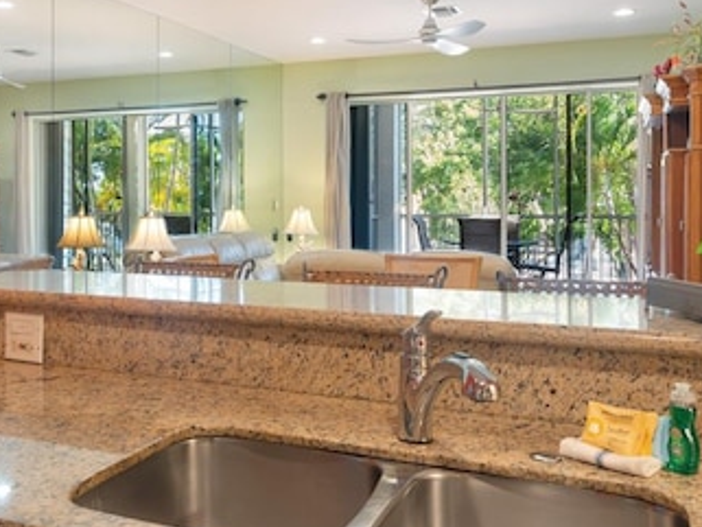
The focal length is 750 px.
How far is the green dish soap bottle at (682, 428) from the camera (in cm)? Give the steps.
Opposite edges: (686, 382), (682, 475)
Physical size ≈ 13.3 cm
Apparent size = √((686 − 682)² + (475 − 382)²) = 93 px
Distance from the camera = focal length × physical size ÷ apparent size = 750 × 13.3 ÷ 93 = 107.3 cm
